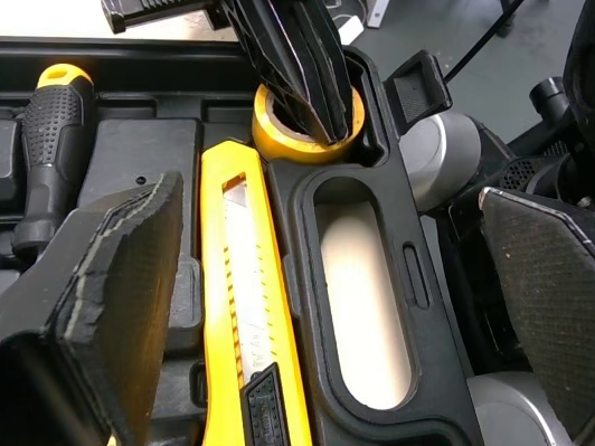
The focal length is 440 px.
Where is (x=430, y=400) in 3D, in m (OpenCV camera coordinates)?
(0.044, 0.059, 0.144)

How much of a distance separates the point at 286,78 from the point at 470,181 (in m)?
0.299

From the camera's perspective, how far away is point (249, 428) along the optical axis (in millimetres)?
139

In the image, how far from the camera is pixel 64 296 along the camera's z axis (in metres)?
0.058

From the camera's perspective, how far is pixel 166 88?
8.64 inches

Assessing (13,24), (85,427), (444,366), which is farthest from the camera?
(13,24)

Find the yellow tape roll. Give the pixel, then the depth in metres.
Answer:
(282, 148), 0.194 metres

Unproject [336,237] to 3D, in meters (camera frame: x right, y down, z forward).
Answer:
(0.016, 0.006, 0.185)

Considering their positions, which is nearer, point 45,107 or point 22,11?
point 45,107

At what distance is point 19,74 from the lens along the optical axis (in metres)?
0.202

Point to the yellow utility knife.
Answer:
(244, 292)

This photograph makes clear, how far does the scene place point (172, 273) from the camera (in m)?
0.092

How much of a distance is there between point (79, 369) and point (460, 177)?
41.5cm

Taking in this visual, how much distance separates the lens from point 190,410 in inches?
5.62

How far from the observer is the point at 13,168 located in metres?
0.172

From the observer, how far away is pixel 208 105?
224 mm

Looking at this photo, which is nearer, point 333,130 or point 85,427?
point 85,427

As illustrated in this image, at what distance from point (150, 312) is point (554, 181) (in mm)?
339

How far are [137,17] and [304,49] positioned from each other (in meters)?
0.078
